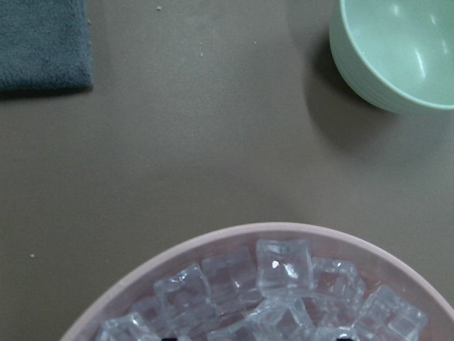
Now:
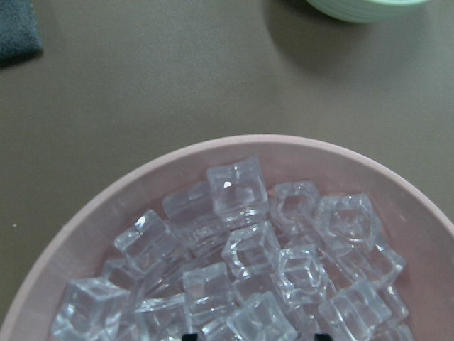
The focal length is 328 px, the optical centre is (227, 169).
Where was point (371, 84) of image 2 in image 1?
[393, 168]
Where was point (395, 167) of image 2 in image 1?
[408, 251]
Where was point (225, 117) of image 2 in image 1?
[255, 178]
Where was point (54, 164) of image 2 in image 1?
[83, 199]
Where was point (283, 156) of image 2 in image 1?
[328, 241]
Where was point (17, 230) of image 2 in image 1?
[34, 261]
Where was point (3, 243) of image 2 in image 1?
[17, 273]
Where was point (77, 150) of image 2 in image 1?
[109, 189]
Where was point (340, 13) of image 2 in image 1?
[377, 102]
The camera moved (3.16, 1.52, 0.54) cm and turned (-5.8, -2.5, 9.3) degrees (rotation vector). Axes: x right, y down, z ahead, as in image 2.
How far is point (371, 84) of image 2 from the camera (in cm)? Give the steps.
In image 1: (393, 168)
Lens distortion: small
With the camera's turn undone = (393, 168) rotated by (5.8, 2.5, -9.3) degrees = (408, 105)
Shift in x = 408 − 371 = 37 px
Pixels from centre = 408 − 227 = 181 px
Depth = (focal length × move right − pixels from centre × move ahead) ÷ shift = (328 × 3.16 − 181 × 0.54) ÷ 37 = (1036.48 − 97.74) ÷ 37 = 938.74 ÷ 37 = 25.4 cm
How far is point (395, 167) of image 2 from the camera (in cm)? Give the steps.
In image 1: (408, 251)
Lens distortion: small
With the camera's turn undone = (408, 251) rotated by (5.8, 2.5, -9.3) degrees = (432, 187)
Shift in x = 432 − 395 = 37 px
Pixels from centre = 432 − 227 = 205 px
Depth = (focal length × move right − pixels from centre × move ahead) ÷ shift = (328 × 3.16 − 205 × 0.54) ÷ 37 = (1036.48 − 110.7) ÷ 37 = 925.78 ÷ 37 = 25.0 cm
